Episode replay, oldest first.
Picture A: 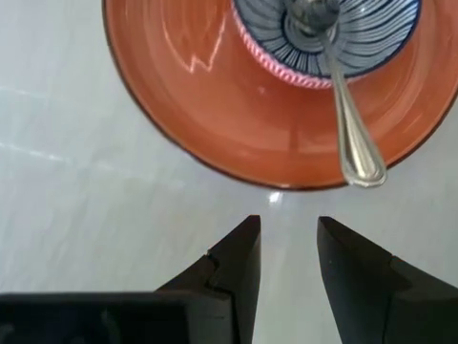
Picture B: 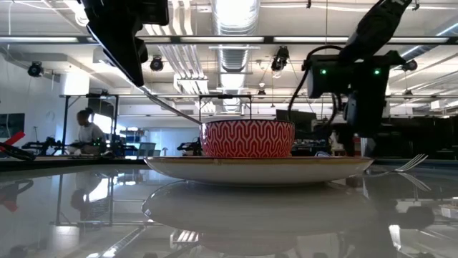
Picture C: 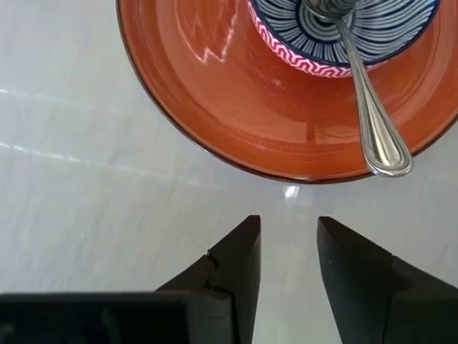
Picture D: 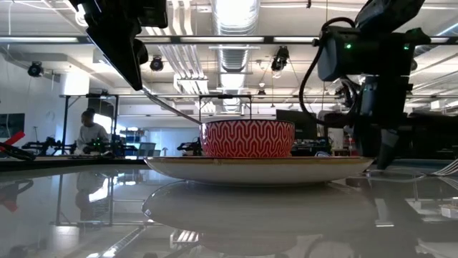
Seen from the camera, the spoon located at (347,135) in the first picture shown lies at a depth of 141 mm.
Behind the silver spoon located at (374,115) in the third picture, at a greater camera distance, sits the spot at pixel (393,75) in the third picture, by 83 mm.
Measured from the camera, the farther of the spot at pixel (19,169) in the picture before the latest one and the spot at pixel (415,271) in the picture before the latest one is the spot at pixel (19,169) in the picture before the latest one.
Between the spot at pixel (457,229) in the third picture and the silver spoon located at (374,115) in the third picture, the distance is 159 mm.
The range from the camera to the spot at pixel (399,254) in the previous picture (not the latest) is 224 mm.
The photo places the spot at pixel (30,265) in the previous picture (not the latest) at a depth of 238 mm.
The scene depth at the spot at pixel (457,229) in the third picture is 223 mm.
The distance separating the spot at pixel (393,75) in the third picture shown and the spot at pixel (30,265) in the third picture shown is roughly 301 mm.
